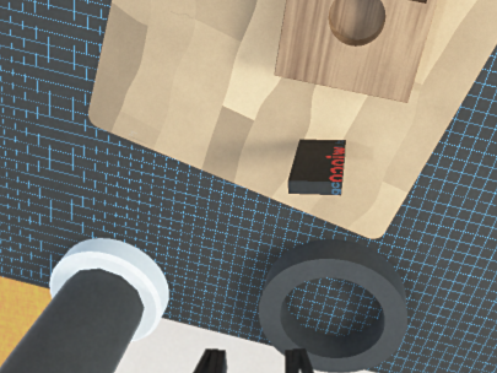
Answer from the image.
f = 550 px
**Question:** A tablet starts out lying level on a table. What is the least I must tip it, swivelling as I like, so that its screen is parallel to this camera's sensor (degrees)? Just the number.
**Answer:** 31

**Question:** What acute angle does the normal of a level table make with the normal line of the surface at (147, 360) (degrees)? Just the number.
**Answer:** 90

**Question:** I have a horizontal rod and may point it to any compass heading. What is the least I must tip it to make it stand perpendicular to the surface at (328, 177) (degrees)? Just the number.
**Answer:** 2

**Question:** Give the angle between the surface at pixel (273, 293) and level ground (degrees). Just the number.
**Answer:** 1

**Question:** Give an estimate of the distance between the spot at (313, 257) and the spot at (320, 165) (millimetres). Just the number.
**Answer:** 82

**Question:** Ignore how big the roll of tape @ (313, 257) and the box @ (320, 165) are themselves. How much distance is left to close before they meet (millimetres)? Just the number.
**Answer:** 69

